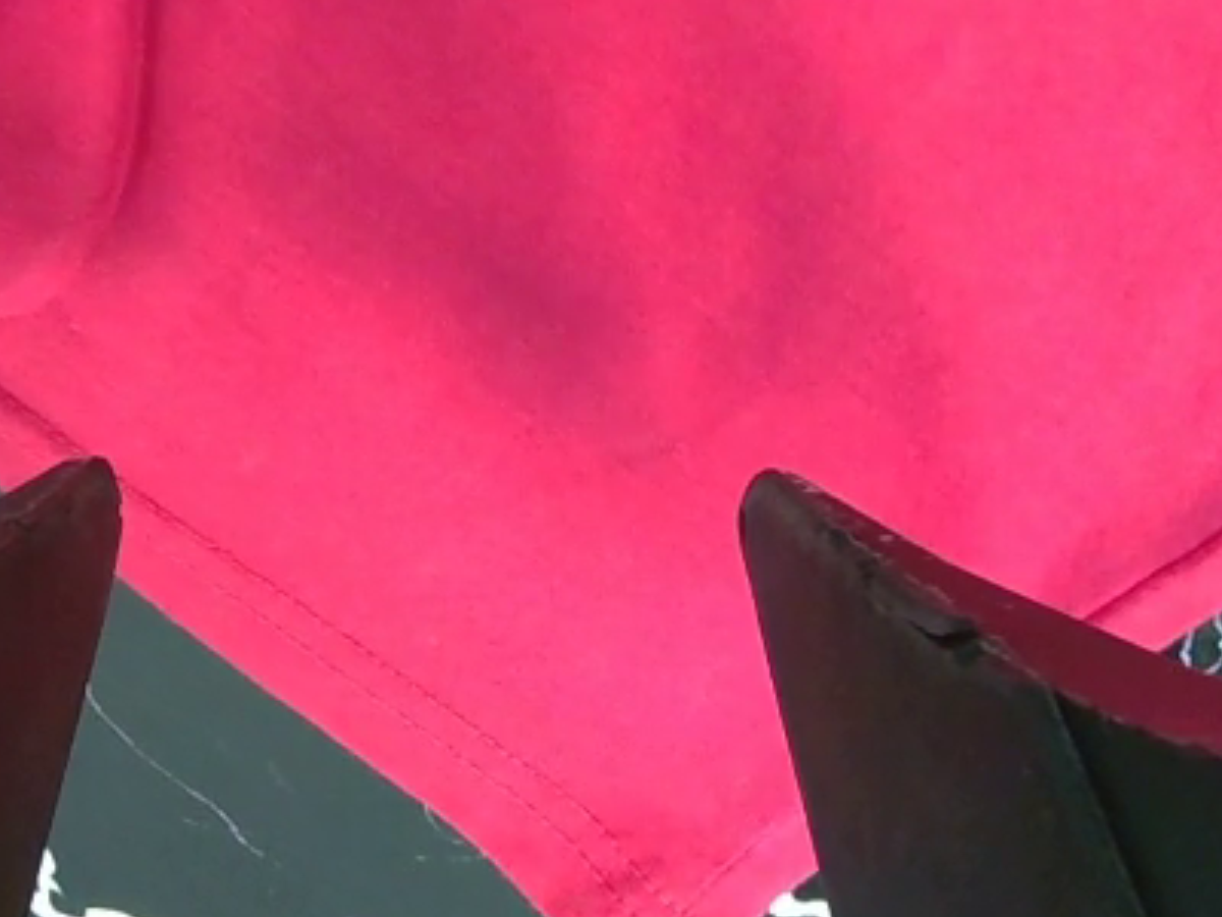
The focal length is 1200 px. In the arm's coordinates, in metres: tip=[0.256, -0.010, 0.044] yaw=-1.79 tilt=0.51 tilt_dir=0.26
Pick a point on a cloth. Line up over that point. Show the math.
Cloth: pixel (444, 81)
Spot straight below the gripper: (489, 385)
Error right in the image ≈ -0.007 m
Error up in the image ≈ 0.046 m
Image right, in the arm's axes = (cos(yaw), sin(yaw)) = (cos(-1.79), sin(-1.79)) = (-0.217, -0.976)
Image up, in the arm's axes = (-sin(yaw), cos(yaw)) = (0.976, -0.217)
Move = error right × image right + error up × image up = -0.007 × (-0.217, -0.976) + 0.046 × (0.976, -0.217) = (0.046, -0.003) m
New position = tip + move = (0.256, -0.010) + (0.046, -0.003) = (0.302, -0.013) m
Distance to move = √(0.046² + (-0.003)²) = 0.046 m
Lined up before moving (within 0.02 m)? 0.046 ≥ 0.02, so no
